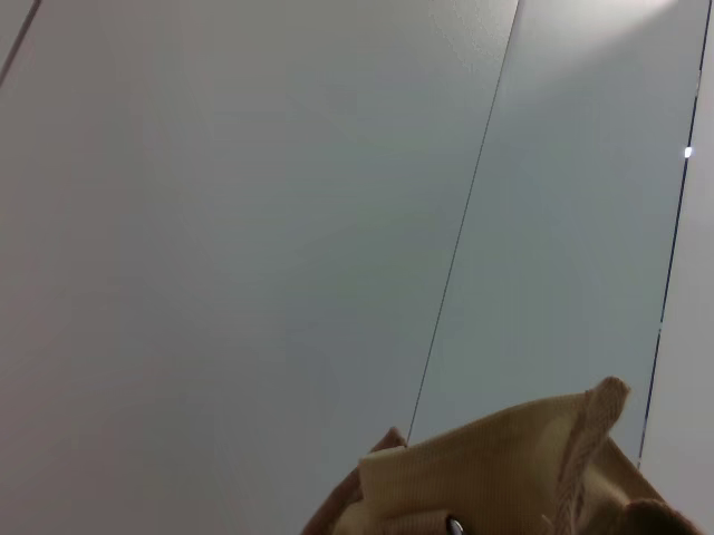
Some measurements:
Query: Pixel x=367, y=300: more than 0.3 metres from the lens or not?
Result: yes
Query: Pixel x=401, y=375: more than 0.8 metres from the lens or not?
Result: no
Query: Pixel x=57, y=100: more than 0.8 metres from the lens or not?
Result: no
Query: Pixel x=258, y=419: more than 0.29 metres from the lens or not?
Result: yes
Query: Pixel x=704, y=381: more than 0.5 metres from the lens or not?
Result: yes
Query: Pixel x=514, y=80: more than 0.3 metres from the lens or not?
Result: yes
